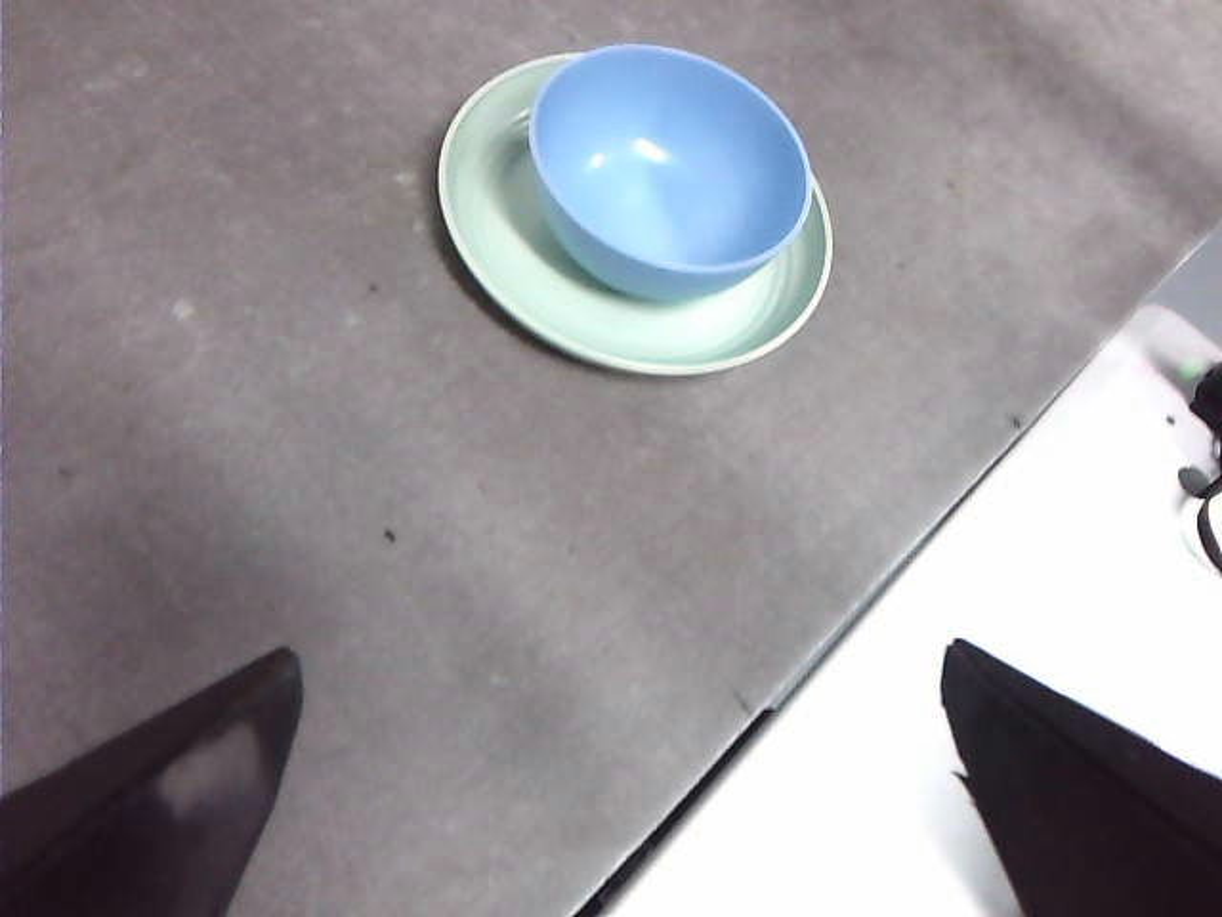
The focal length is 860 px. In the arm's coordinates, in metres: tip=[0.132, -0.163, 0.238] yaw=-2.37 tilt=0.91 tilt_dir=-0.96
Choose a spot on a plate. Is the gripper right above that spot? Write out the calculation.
Plate: pixel (497, 222)
Spot straight below the gripper: (509, 855)
Error right in the picture ≈ -0.026 m
Error up in the picture ≈ 0.283 m
Picture right, in the arm's axes = (cos(yaw), sin(yaw)) = (cos(-2.37), sin(-2.37)) = (-0.717, -0.697)
Picture up, in the arm's axes = (-sin(yaw), cos(yaw)) = (0.697, -0.717)
Move = error right × picture right + error up × picture up = -0.026 × (-0.717, -0.697) + 0.283 × (0.697, -0.717) = (0.216, -0.185) m
New position = tip + move = (0.132, -0.163) + (0.216, -0.185) = (0.348, -0.348) m
Distance to move = √(0.216² + (-0.185)²) = 0.284 m
Lined up (within 0.02 m)? 0.284 ≥ 0.02, so no
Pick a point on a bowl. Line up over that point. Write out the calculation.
Bowl: pixel (665, 167)
Spot straight below the gripper: (509, 855)
Error right in the picture ≈ 0.060 m
Error up in the picture ≈ 0.336 m
Picture right, in the arm's axes = (cos(yaw), sin(yaw)) = (cos(-2.37), sin(-2.37)) = (-0.717, -0.697)
Picture up, in the arm's axes = (-sin(yaw), cos(yaw)) = (0.697, -0.717)
Move = error right × picture right + error up × picture up = 0.060 × (-0.717, -0.697) + 0.336 × (0.697, -0.717) = (0.191, -0.283) m
New position = tip + move = (0.132, -0.163) + (0.191, -0.283) = (0.323, -0.446) m
Distance to move = √(0.191² + (-0.283)²) = 0.341 m
Lined up already (within 0.02 m)? 0.341 ≥ 0.02, so no
